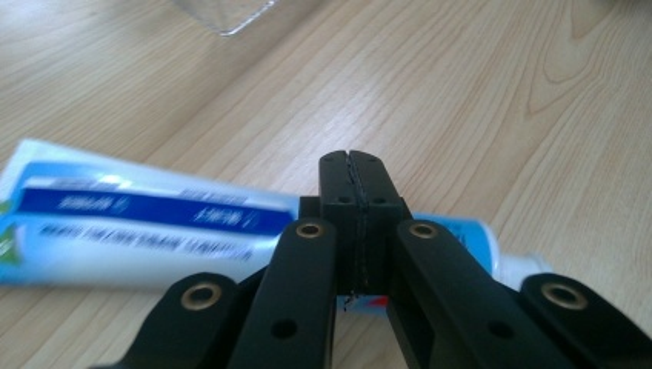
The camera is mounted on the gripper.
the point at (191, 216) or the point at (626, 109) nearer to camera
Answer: point at (191, 216)
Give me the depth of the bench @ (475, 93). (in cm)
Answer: 17.8
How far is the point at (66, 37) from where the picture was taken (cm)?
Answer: 17.4
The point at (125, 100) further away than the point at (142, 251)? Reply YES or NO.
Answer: YES.
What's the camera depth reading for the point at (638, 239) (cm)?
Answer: 15.2
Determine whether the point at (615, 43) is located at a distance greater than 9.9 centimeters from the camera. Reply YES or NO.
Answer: YES.
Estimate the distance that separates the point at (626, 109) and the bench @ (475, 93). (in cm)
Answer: 8.4
